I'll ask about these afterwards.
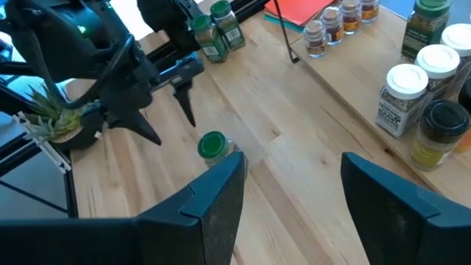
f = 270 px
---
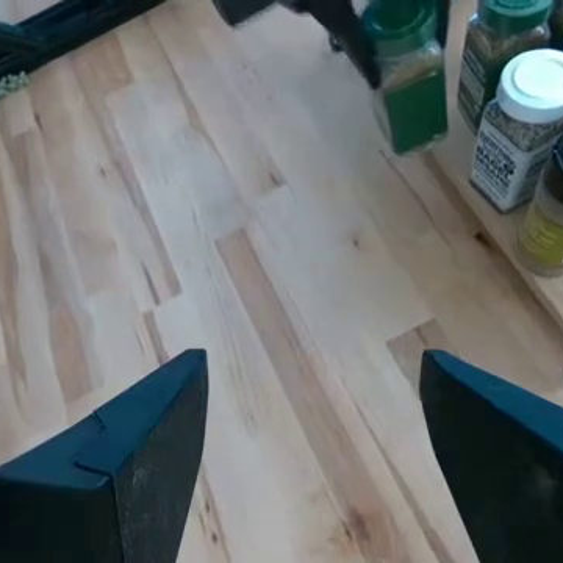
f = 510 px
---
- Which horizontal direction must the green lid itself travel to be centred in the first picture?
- Left
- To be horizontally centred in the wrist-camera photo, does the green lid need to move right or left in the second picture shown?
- Left
